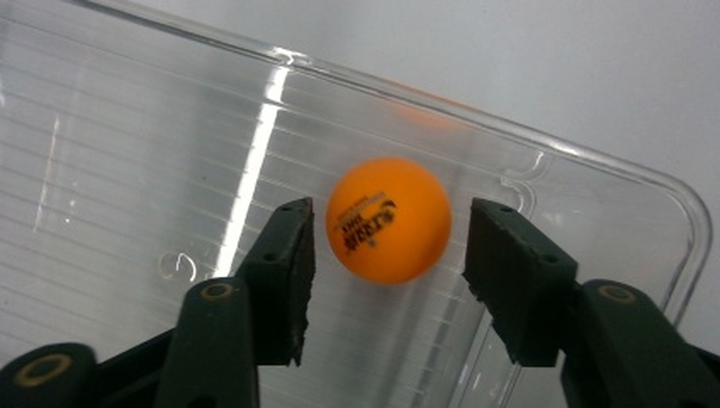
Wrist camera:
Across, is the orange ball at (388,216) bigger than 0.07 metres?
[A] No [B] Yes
A
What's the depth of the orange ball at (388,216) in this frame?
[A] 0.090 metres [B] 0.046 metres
A
